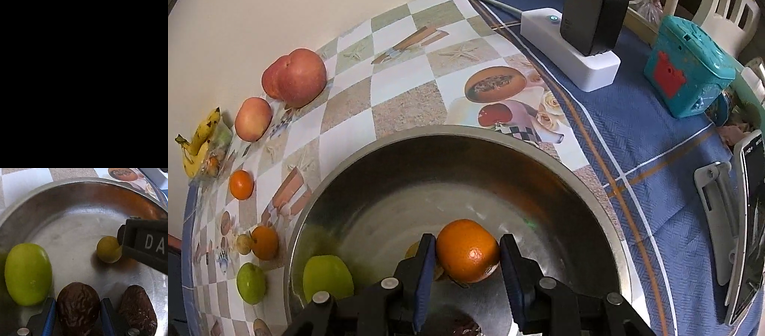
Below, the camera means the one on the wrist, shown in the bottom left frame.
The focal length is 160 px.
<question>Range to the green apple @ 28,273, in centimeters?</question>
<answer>About 10.9 cm from the camera.</answer>
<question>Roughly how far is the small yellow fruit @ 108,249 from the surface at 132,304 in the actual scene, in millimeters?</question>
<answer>It comes to 52 mm.</answer>
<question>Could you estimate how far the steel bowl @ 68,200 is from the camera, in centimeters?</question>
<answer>The depth is 17.0 cm.</answer>
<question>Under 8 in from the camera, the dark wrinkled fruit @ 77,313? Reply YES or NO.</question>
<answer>YES</answer>
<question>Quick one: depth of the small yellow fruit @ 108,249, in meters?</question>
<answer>That's 0.140 m.</answer>
